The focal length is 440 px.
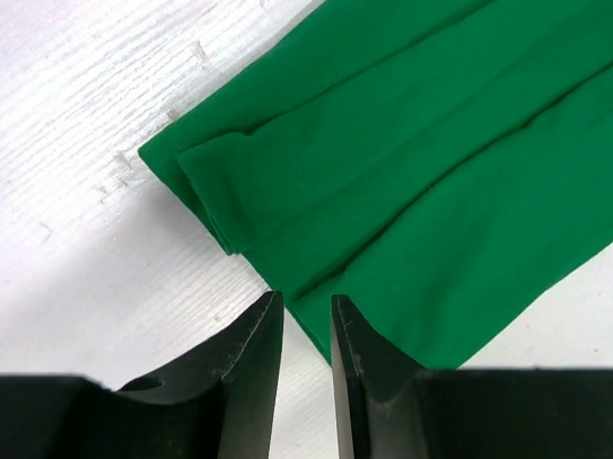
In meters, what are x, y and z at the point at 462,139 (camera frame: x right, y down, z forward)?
(0.080, -0.047, 0.227)

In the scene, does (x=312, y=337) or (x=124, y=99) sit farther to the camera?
(x=312, y=337)

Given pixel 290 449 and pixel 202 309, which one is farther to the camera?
pixel 290 449

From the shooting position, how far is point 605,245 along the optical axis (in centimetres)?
26.2

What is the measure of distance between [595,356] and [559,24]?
0.733ft

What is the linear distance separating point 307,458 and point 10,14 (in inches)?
10.66

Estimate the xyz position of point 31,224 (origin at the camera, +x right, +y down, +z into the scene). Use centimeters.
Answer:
(-12.3, -0.2, 20.0)

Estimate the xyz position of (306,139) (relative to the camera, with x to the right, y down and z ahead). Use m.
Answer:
(0.000, -0.040, 0.200)

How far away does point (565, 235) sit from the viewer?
253mm

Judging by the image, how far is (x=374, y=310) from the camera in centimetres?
23.9

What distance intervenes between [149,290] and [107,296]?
0.77 inches

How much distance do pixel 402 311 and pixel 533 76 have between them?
0.141 m

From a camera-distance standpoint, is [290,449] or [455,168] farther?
[290,449]

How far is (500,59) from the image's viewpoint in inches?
8.44

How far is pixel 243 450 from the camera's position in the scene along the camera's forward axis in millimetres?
88

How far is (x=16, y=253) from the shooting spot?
7.96 inches

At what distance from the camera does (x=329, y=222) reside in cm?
22.5

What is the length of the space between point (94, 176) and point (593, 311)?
1.018 feet

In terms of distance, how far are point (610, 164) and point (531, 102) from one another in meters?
0.062

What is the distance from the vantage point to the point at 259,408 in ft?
0.357

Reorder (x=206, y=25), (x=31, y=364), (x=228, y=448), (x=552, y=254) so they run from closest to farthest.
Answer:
(x=228, y=448) < (x=206, y=25) < (x=31, y=364) < (x=552, y=254)

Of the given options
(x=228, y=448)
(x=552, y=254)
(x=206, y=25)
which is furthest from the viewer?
(x=552, y=254)

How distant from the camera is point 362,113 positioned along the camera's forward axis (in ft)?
0.674
